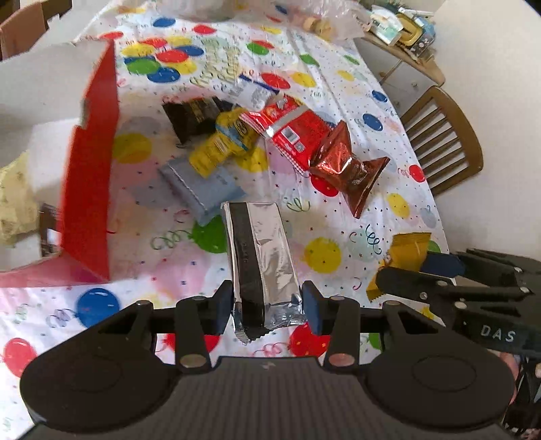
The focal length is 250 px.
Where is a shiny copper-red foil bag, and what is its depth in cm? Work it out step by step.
Position in the image: (348, 169)
Opposite edges: (319, 145), (372, 187)
Apparent size = √((372 − 319)² + (187 − 145)²) = 68 px
Real size ≈ 7.8 cm
Depth = focal length × real size / apparent size = 250 × 7.8 / 68 = 28.7 cm
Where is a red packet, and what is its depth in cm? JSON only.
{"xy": [294, 133], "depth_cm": 27.5}
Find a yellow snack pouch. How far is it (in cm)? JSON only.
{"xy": [222, 142], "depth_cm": 24.9}
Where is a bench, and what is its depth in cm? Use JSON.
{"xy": [162, 270], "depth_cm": 20.3}
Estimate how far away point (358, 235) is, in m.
0.294
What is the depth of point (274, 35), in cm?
42.0
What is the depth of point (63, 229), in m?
0.098
